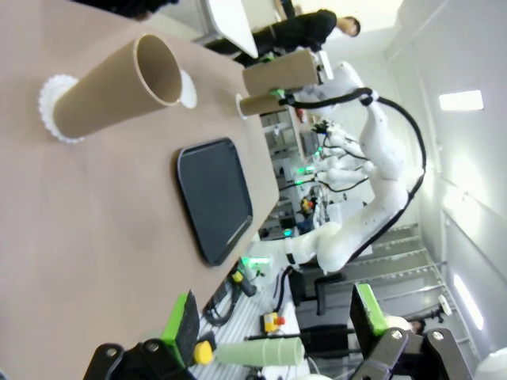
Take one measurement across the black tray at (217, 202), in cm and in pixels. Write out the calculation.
Physical span ≈ 26.4 cm
Edge pixels: (201, 145), (231, 251)
Span in pixels = √((231 − 201)² + (251 − 145)²) = 110 px
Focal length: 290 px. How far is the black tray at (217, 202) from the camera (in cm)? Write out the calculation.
Depth = focal length × physical span / span in pixels = 290 × 26.4 / 110 = 69.6 cm
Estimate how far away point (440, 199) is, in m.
3.913
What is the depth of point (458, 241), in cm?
344.2
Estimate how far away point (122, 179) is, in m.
0.409
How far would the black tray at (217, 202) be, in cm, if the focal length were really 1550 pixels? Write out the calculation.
Depth = focal length × physical span / span in pixels = 1550 × 26.4 / 110 = 372.0 cm
